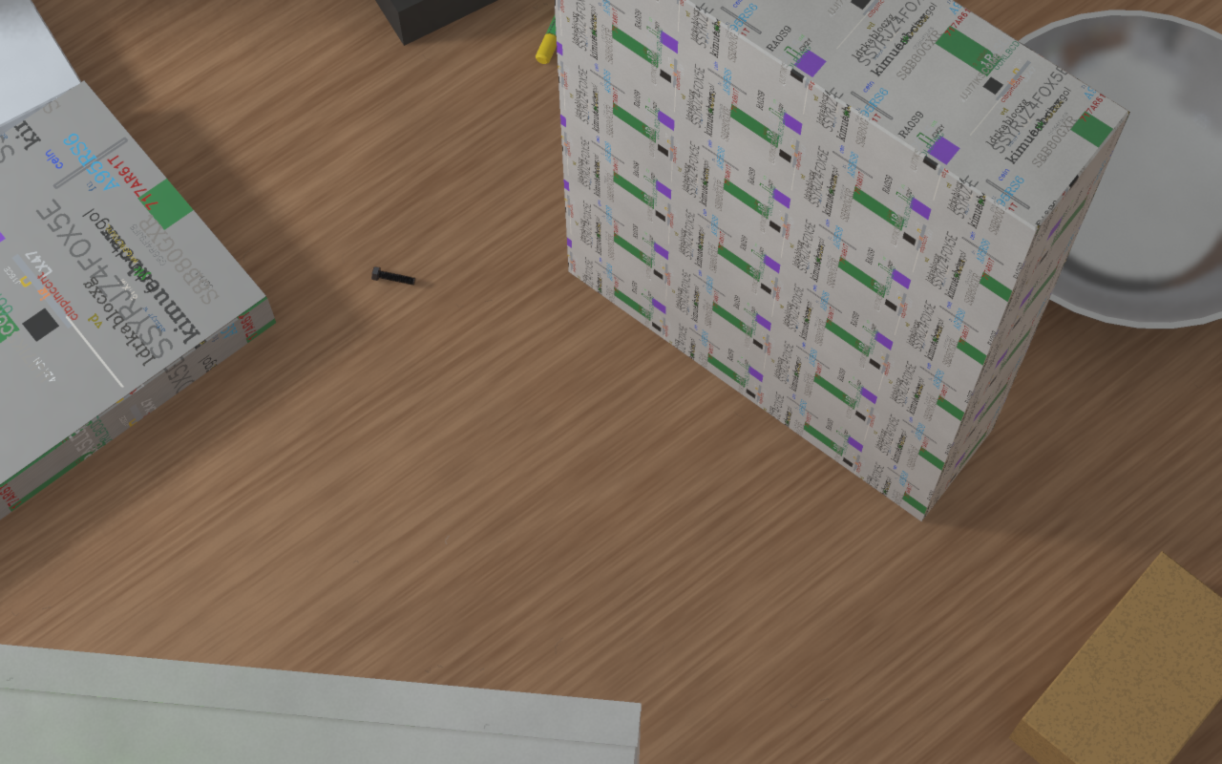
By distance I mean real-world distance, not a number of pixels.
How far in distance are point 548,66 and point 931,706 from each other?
0.36 m

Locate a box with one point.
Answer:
(831, 207)

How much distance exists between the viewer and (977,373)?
2.556 ft

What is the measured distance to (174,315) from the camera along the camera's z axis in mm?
941

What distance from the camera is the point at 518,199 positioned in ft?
3.26

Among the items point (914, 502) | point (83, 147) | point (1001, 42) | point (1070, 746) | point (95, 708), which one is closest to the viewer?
point (95, 708)

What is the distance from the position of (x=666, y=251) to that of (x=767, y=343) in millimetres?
58

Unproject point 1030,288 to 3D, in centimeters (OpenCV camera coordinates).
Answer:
(15.2, -3.4, 75.2)

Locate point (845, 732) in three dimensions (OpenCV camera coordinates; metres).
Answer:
(0.100, 0.150, 0.891)

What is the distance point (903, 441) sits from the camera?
873 millimetres

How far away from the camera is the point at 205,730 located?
0.56m

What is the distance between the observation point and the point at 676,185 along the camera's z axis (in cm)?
82.6

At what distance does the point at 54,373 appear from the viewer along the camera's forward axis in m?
0.93

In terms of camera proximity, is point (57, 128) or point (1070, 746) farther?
point (57, 128)

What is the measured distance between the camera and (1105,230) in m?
0.98

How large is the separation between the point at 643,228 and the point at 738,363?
0.09m

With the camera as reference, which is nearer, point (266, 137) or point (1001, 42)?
point (1001, 42)

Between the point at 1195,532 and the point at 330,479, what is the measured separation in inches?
15.26
